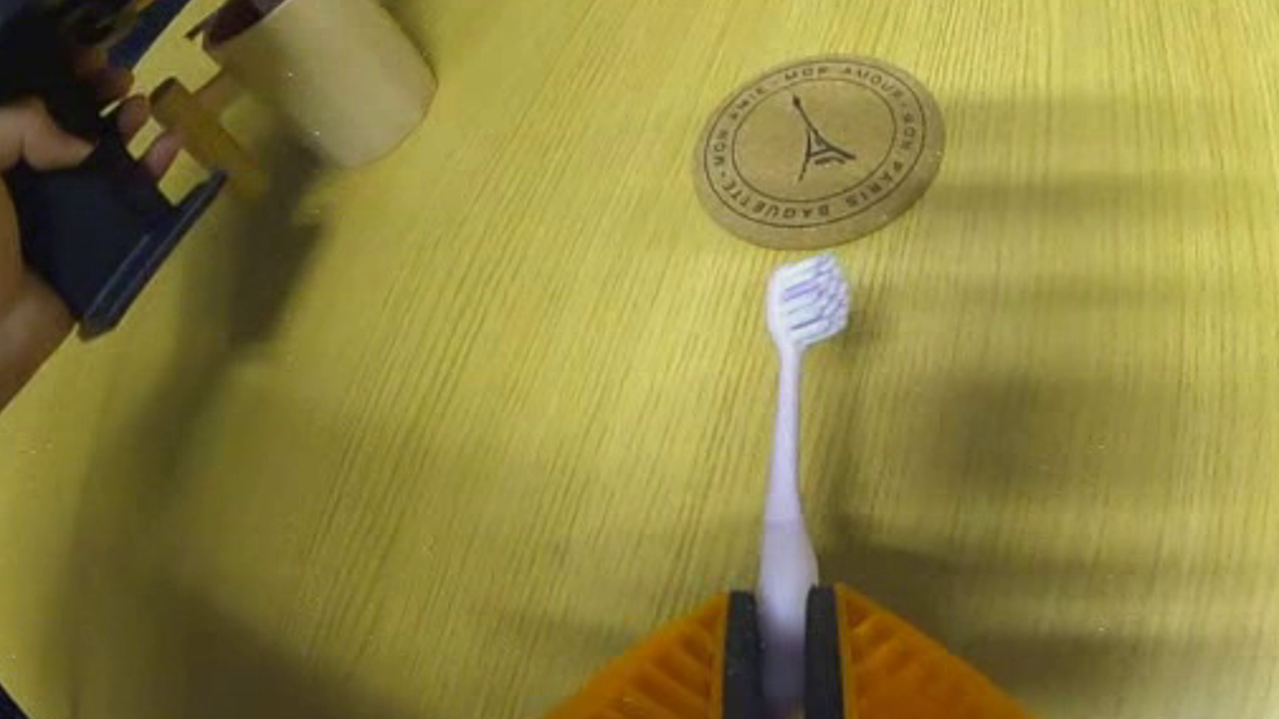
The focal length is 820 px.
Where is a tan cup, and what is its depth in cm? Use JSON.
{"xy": [322, 56], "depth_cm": 31.8}
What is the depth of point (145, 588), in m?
0.275
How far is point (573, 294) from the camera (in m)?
0.298
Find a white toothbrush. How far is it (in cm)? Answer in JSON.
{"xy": [806, 289], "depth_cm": 20.4}
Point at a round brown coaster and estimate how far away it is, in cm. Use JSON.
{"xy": [829, 132], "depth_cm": 30.8}
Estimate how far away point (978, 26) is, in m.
0.320
